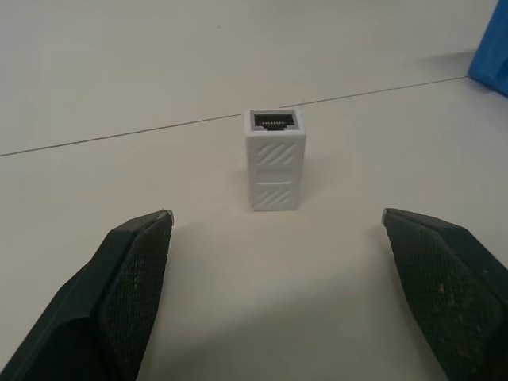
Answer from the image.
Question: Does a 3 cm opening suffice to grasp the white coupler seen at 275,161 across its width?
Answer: yep

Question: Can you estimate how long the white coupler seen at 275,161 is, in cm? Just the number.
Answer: 4

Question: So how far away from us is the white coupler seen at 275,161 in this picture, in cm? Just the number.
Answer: 10

